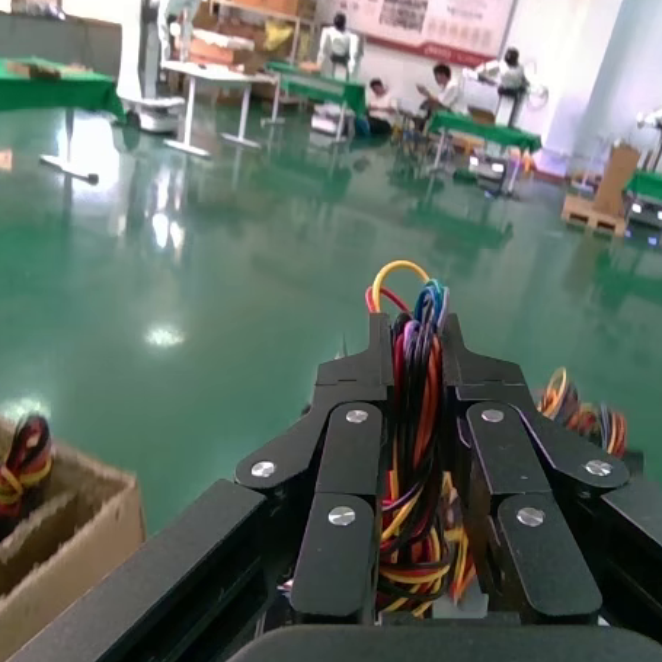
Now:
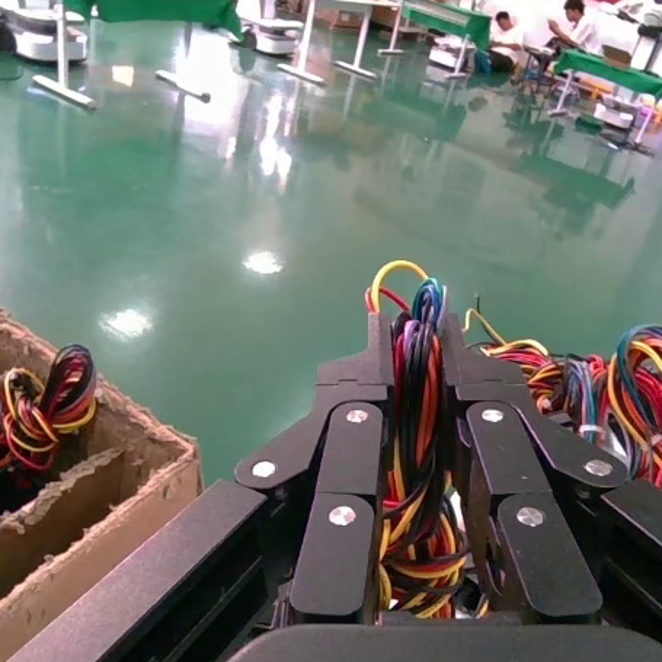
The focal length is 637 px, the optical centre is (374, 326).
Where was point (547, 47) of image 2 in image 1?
[420, 109]
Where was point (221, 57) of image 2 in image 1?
[105, 137]
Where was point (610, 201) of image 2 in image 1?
[493, 245]
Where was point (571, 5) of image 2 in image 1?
[438, 70]
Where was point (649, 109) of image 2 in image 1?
[517, 160]
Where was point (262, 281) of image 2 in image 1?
[166, 350]
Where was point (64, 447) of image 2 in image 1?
[25, 497]
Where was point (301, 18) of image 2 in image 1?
[183, 95]
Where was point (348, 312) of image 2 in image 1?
[257, 367]
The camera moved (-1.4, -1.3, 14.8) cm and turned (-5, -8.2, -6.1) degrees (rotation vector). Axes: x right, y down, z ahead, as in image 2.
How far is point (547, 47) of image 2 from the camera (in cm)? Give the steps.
In image 1: (420, 109)
Lens distortion: small
With the camera's turn undone = (420, 109) rotated by (5, 8.2, 6.1) degrees = (544, 50)
Disparity in x = 544 - 547 = -3 px, too small to triangulate
Estimated depth ≈ 746.6 cm
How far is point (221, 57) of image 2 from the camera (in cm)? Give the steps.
In image 1: (105, 137)
Lens distortion: small
With the camera's turn undone = (105, 137) rotated by (5, 8.2, 6.1) degrees = (224, 63)
Disparity in y = 63 - 57 = 6 px, too small to triangulate
Estimated depth ≈ 537.8 cm
